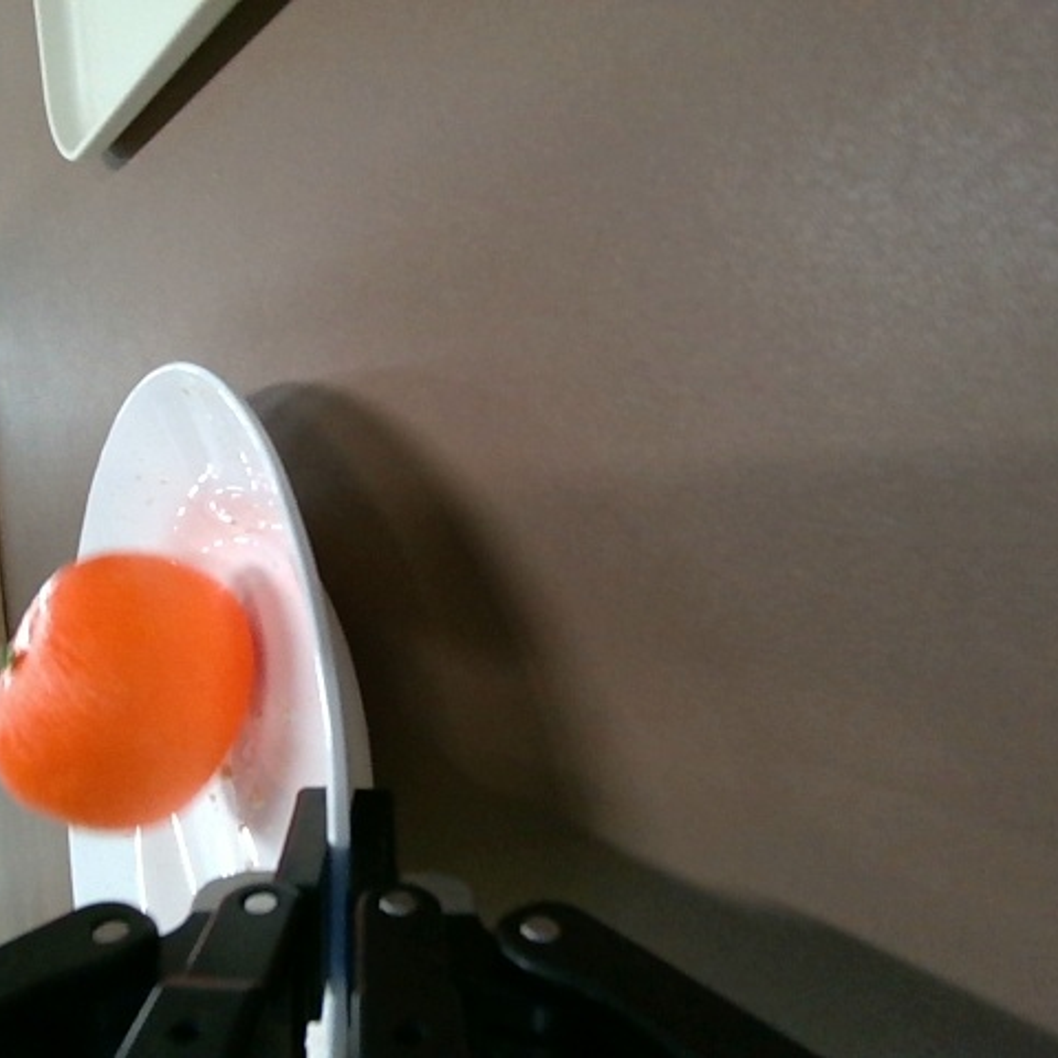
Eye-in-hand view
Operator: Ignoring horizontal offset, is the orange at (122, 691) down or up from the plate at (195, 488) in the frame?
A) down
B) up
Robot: A)
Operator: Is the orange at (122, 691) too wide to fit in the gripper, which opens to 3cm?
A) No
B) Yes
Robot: B)
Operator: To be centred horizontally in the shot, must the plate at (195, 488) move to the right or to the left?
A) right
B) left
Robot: A)
